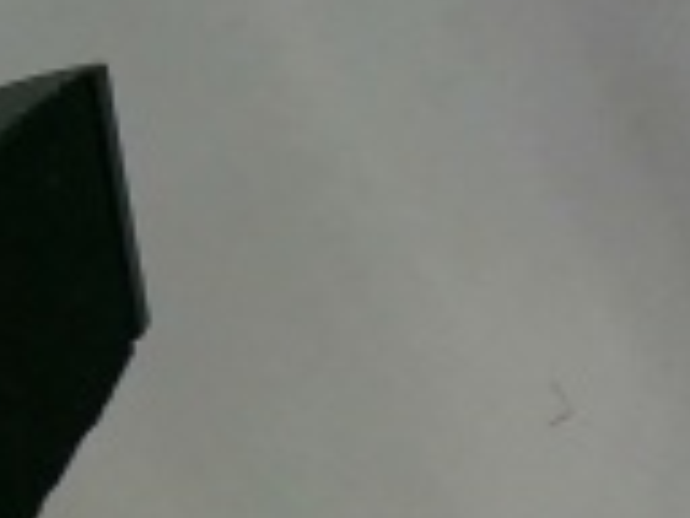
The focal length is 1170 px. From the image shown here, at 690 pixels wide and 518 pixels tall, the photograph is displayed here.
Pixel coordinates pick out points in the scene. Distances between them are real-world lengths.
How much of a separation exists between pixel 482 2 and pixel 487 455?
8.3 cm

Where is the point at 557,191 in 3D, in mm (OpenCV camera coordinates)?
(38, -12, 204)

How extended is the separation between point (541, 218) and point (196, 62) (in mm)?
66

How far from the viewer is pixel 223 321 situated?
22.3 centimetres

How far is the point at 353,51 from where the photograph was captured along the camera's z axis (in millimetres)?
204

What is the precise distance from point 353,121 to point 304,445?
6.2cm

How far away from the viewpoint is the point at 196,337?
0.738 ft

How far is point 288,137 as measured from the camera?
0.692 ft

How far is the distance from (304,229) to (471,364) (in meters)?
0.039

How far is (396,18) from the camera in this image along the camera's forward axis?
0.201 m

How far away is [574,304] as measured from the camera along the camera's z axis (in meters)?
0.210

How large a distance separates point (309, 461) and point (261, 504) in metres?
0.013

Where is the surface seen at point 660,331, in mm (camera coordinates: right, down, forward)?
(57, 13, 208)

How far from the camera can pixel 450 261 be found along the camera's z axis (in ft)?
0.695

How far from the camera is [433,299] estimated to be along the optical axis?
21.4cm

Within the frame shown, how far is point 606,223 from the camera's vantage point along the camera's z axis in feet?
0.671

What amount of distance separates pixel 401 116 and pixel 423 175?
11 millimetres

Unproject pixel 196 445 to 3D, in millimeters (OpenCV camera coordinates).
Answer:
(-26, 34, 231)
